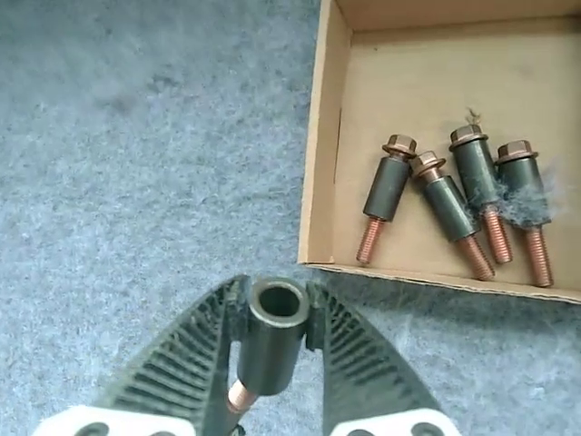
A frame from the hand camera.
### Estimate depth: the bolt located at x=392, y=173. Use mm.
223 millimetres

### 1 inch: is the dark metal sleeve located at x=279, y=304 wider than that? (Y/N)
N

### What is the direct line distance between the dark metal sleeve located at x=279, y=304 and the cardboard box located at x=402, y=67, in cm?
18.4 centimetres

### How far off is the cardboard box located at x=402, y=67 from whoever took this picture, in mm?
244 millimetres

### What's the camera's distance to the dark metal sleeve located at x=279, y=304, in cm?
11.7 centimetres

